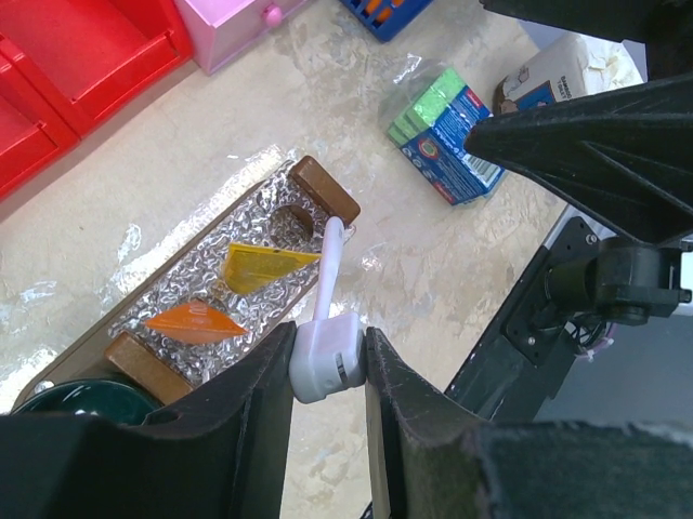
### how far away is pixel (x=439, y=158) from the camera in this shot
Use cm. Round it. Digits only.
43

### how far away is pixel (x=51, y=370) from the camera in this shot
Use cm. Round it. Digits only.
30

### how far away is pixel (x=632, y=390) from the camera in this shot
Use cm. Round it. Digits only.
56

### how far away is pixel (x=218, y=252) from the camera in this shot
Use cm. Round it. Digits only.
29

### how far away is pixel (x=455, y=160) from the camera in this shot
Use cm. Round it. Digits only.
42

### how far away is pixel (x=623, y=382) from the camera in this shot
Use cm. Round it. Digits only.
55

